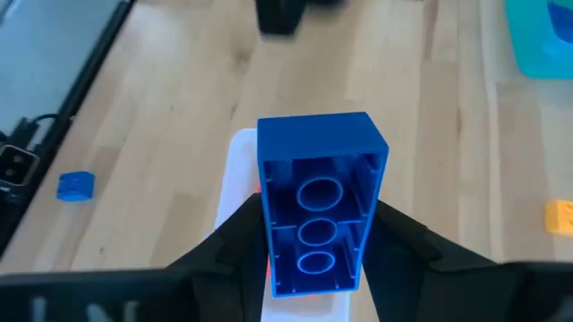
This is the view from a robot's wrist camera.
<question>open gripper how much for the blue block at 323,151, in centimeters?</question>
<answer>3.1cm</answer>
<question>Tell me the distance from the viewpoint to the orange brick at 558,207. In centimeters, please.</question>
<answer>29.8cm</answer>
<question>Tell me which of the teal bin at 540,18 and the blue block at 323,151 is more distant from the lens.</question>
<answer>The teal bin</answer>
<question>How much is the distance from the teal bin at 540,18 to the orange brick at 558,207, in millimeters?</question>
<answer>219mm</answer>
